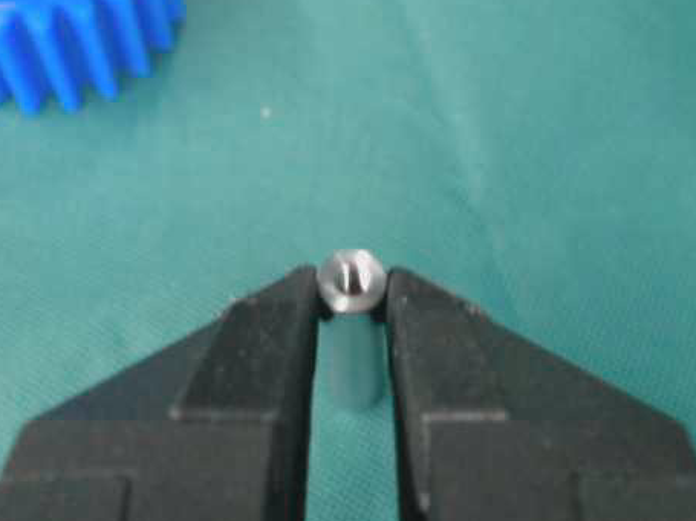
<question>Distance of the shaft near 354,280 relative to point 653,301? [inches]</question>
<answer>3.6</answer>
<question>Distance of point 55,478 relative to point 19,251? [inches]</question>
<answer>5.6</answer>
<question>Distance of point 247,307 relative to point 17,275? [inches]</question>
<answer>4.1</answer>
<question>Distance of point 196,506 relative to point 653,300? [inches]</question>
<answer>5.9</answer>
